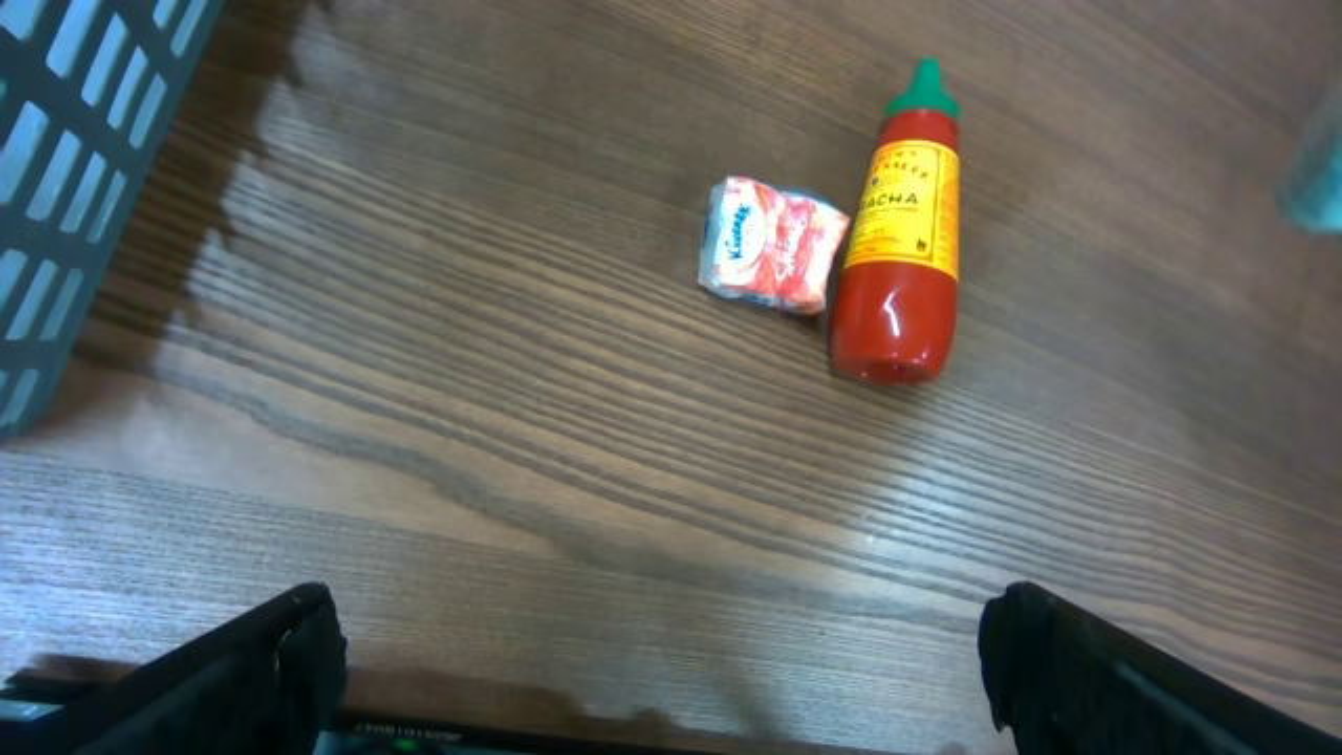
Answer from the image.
How wide is the package, so I know how far to open the claw in m? A rough figure will do. Answer: Somewhere near 0.07 metres.
Tell me the actual length of the bottle at pixel <892, 326>. [m] A rough figure will do. Answer: close to 0.16 metres
What gripper opening do I need for the bottle at pixel <892, 326> in m? A rough figure will do. Answer: Approximately 0.05 metres.
